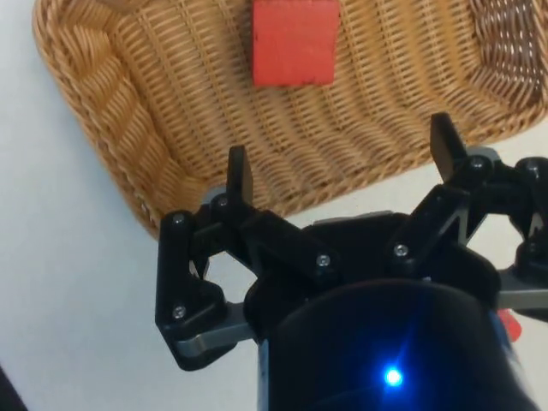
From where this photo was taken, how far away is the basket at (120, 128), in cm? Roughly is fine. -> 34 cm.
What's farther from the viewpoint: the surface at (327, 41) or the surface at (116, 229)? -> The surface at (116, 229).
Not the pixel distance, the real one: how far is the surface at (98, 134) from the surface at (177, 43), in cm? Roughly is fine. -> 8 cm.
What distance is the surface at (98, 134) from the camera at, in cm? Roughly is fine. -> 32 cm.
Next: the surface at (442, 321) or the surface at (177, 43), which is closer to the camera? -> The surface at (442, 321).
